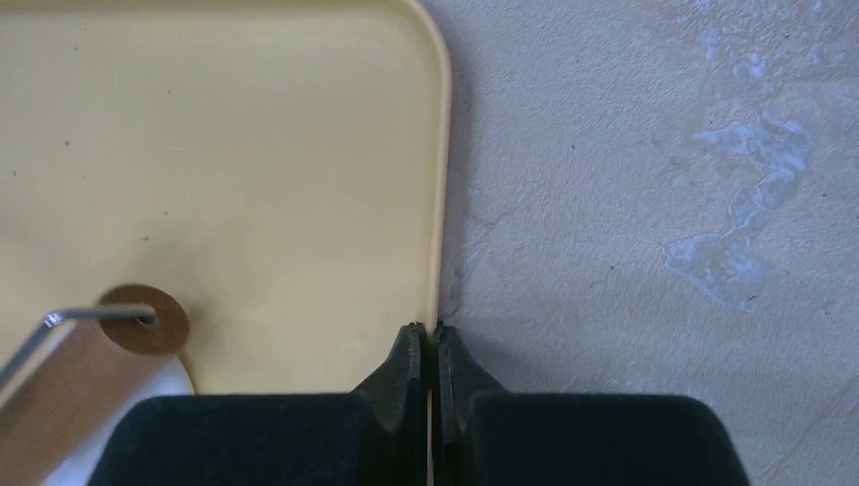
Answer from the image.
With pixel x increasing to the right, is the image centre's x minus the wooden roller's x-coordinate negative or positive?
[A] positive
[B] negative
[A] positive

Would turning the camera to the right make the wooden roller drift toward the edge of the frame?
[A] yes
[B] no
[A] yes

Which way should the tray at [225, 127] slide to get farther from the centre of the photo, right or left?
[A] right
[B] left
[B] left

